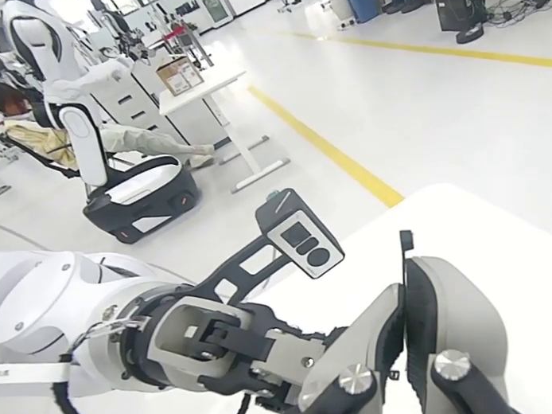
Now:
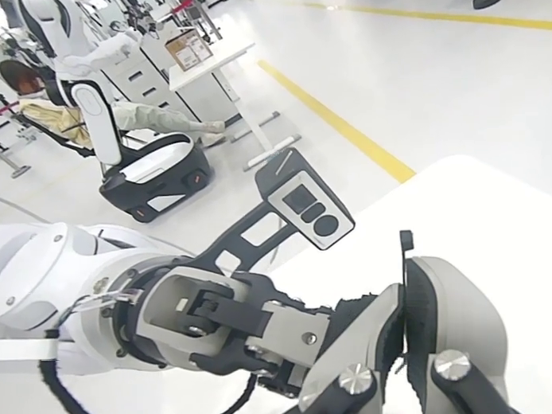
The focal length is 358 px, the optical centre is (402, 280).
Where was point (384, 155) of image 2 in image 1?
[371, 179]
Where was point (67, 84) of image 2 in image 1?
[55, 107]
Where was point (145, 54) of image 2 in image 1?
[135, 79]
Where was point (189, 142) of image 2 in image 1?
[177, 164]
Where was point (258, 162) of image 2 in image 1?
[247, 186]
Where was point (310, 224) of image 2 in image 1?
[304, 256]
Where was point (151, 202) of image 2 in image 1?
[136, 223]
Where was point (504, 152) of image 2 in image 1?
[488, 177]
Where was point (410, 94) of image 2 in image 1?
[397, 120]
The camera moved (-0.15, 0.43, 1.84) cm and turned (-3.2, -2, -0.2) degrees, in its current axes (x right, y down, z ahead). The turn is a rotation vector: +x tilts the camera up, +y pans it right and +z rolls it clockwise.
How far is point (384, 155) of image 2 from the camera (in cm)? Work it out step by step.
Same point in image 1: (371, 179)
Lens distortion: small
With the camera's turn undone = (371, 179) rotated by (3.2, 2, 0.2) degrees = (384, 157)
Shift in y = 157 - 155 = 2 px, too small to triangulate
Depth by eye ~ 209.5 cm
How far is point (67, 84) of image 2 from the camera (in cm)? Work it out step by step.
Same point in image 1: (55, 107)
Lens distortion: small
With the camera's turn undone = (55, 107) rotated by (3.2, 2, 0.2) degrees = (70, 87)
Shift in x = 70 - 67 = 3 px, too small to triangulate
Depth by eye ~ 210.4 cm
